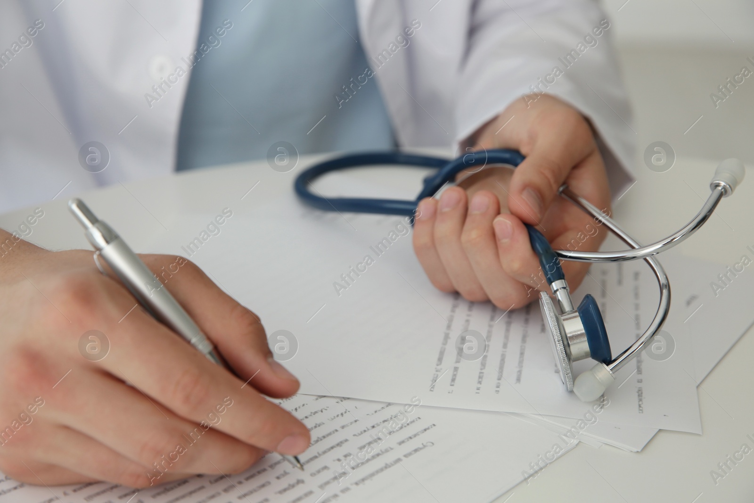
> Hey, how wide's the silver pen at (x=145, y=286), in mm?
11 mm
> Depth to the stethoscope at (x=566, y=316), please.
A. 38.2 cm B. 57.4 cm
A
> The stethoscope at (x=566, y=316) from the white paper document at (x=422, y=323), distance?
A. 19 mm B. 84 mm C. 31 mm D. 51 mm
B
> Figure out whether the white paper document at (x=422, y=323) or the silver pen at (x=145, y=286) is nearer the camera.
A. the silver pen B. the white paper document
A
